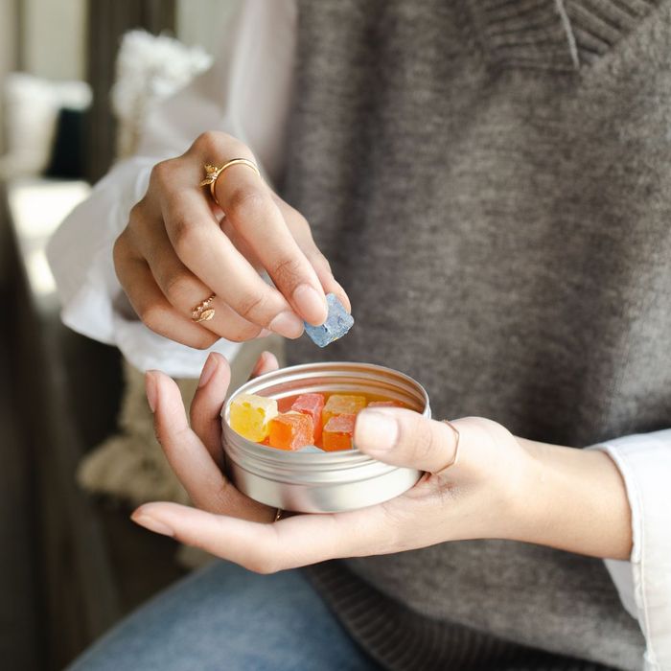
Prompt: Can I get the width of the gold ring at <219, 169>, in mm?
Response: 17

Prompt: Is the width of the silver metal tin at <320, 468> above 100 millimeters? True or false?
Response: false

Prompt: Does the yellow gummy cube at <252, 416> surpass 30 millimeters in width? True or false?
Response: false

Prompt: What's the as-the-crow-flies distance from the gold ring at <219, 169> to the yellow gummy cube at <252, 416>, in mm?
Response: 109

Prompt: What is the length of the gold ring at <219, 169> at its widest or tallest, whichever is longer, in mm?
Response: 25

